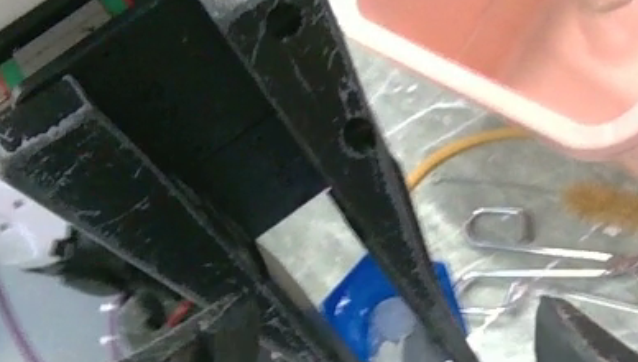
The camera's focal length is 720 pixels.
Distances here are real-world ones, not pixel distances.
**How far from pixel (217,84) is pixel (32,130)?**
about 40 mm

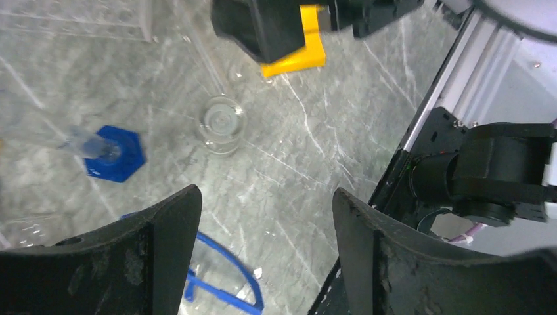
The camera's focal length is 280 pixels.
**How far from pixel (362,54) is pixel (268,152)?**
about 180 mm

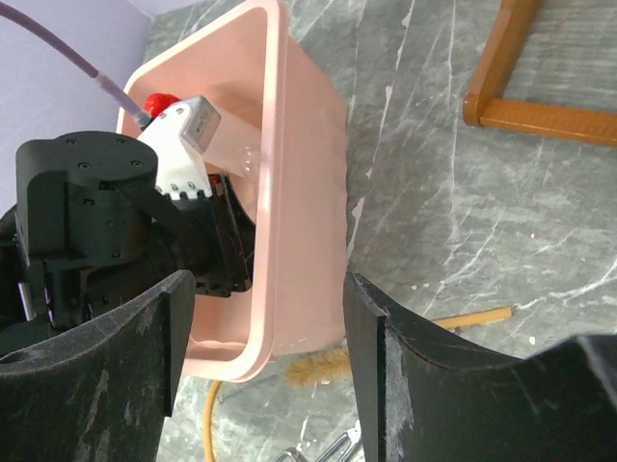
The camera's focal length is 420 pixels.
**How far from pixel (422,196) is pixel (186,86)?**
about 263 mm

